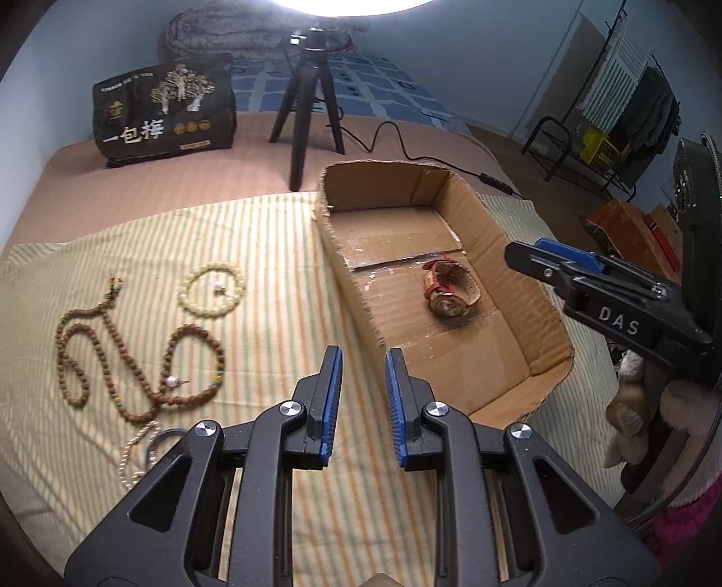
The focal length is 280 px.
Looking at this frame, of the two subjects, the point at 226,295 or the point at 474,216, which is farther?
the point at 474,216

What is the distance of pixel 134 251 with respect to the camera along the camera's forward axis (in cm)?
21.4

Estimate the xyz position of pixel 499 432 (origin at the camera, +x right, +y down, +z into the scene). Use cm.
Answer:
(4.2, 4.5, 6.9)

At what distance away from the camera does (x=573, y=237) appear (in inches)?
43.41

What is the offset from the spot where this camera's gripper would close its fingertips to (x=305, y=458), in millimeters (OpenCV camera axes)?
(-15, 11, -68)

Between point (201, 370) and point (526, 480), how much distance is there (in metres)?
0.211

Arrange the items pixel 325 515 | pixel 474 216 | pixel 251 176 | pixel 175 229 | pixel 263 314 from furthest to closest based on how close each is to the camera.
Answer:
1. pixel 251 176
2. pixel 474 216
3. pixel 175 229
4. pixel 263 314
5. pixel 325 515

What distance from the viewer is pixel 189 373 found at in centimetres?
17.5

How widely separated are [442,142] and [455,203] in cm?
27.6

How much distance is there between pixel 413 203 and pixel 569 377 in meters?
0.289

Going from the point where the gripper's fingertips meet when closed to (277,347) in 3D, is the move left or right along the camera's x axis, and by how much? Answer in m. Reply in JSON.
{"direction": "left", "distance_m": 0.065}

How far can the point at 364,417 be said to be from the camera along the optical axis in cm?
19.1

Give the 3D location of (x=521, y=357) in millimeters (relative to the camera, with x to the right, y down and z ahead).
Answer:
(163, 74, 243)

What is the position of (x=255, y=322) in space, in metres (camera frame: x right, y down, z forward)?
(-0.086, 0.030, 0.212)

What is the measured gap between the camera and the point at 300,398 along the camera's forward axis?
0.084 meters

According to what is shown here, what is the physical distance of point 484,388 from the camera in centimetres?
21.8

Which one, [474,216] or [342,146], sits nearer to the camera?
[474,216]

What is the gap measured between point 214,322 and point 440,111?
0.786 meters

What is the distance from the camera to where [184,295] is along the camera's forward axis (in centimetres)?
20.6

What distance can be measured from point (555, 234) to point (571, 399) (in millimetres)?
1122

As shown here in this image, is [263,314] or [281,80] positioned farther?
[281,80]

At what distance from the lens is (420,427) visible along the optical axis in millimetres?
74

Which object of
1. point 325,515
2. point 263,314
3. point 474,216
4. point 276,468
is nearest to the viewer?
point 276,468

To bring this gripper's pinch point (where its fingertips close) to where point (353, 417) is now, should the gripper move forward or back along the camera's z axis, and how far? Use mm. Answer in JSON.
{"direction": "forward", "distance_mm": 58}

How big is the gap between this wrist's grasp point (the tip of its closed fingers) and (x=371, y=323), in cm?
3.8

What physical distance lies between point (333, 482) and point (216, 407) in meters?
0.099

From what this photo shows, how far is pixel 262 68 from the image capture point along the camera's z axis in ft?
2.090
